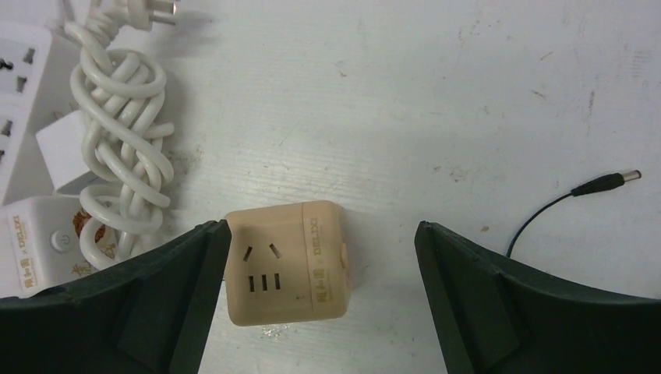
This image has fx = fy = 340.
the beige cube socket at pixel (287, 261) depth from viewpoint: 16 cm.
